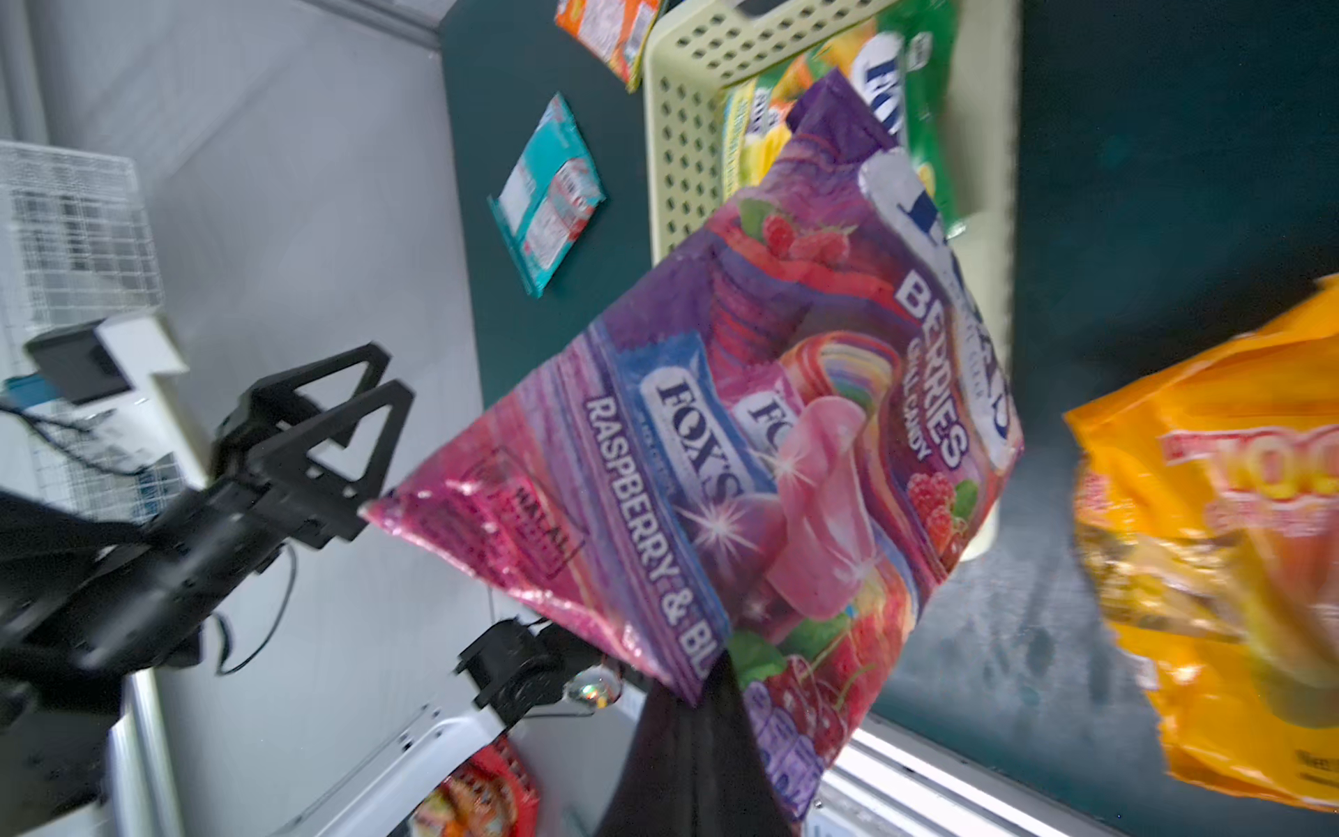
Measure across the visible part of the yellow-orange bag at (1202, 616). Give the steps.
Actual span ~ 17.5 cm
Endpoints: (1202, 353), (1202, 785)
Span in the image = 785 - 353 = 432 px
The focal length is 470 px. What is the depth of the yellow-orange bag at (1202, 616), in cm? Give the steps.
Depth = focal length * actual span / span in the image = 470 * 17.5 / 432 = 19.0 cm
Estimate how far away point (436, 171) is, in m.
0.706
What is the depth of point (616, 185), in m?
0.478
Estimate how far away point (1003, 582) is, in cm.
28.1
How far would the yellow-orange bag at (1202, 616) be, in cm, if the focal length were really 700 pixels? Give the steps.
Depth = focal length * actual span / span in the image = 700 * 17.5 / 432 = 28.4 cm
